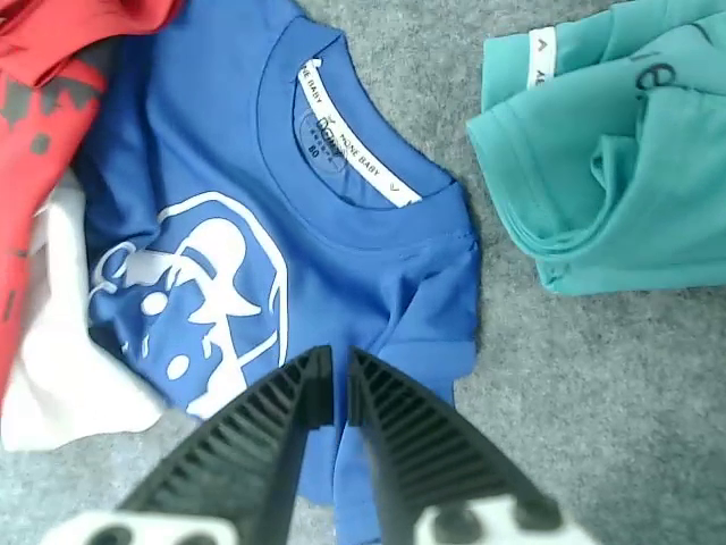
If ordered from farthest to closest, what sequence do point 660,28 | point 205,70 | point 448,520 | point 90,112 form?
point 205,70 > point 90,112 > point 660,28 > point 448,520

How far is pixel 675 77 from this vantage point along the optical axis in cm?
19.0

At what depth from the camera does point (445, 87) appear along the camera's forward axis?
0.248 metres

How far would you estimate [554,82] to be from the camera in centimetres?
20.2

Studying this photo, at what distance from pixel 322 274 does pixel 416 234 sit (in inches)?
1.97

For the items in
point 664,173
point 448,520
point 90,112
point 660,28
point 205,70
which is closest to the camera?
point 448,520

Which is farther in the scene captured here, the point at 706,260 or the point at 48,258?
the point at 48,258

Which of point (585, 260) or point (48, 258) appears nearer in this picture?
point (585, 260)

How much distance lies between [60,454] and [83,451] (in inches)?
0.64

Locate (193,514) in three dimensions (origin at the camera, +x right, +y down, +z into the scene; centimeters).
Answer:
(-2.5, 3.6, 7.8)

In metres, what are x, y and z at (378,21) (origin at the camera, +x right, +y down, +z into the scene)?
(0.009, -0.124, 0.252)

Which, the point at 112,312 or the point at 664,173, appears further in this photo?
the point at 112,312

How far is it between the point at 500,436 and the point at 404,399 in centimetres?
16.2

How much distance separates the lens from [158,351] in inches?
10.16

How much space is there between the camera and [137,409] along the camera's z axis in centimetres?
27.2

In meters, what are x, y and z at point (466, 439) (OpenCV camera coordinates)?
(0.020, 0.031, 0.095)

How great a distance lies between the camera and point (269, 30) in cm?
26.1

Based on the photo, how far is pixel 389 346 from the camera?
23.3 centimetres

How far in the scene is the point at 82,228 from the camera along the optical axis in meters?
0.256

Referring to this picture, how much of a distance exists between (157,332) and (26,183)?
0.295ft

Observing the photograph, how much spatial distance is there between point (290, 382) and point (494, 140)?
0.143 m

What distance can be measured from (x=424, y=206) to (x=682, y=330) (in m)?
0.130

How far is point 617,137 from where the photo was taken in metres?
0.198
